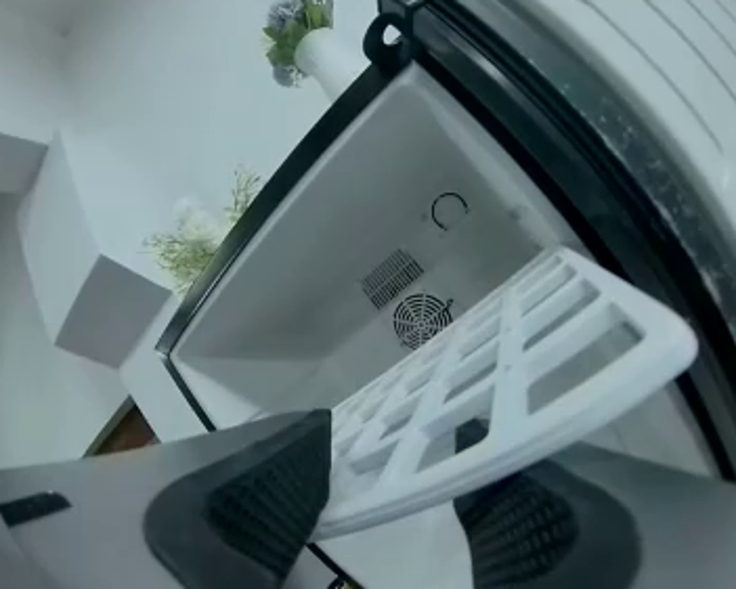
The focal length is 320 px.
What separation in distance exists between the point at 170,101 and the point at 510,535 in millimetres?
1102

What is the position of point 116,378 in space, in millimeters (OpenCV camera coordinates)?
(-862, 300, 930)

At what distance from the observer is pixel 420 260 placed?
396 millimetres

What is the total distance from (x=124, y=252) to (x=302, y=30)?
64.3 centimetres

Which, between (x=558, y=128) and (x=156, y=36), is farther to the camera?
(x=156, y=36)

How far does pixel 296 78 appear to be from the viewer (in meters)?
0.432

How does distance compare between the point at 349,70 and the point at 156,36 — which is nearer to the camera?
the point at 349,70

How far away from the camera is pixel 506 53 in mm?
106

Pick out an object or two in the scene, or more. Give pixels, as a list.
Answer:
- shelf [525,355]

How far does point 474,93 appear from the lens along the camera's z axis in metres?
0.134

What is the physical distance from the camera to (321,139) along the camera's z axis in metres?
0.195

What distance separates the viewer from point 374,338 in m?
0.448

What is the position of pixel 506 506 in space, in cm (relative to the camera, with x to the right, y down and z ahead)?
(4.0, 6.4, 8.1)

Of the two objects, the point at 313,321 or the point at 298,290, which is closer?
the point at 298,290

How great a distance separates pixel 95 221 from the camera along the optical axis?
2.061 feet

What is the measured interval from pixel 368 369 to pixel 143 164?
87.8 centimetres

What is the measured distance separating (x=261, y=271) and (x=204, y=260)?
0.087 m

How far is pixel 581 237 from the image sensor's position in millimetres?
149
